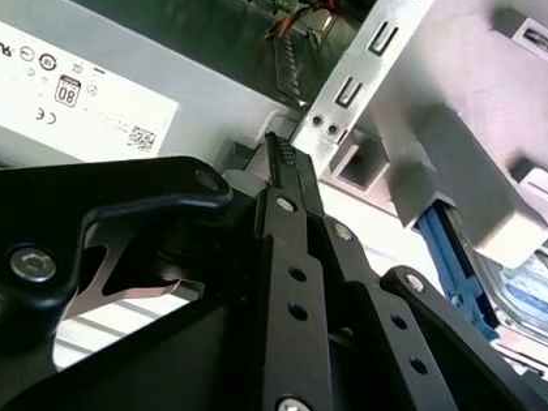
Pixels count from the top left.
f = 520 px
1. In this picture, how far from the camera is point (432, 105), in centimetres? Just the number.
36.7
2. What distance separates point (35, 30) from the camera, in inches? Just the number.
7.4
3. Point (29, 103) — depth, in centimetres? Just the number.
20.3
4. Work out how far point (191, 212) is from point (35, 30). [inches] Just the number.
4.9
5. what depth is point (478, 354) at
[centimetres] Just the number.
10.5
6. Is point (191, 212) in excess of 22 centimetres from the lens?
No
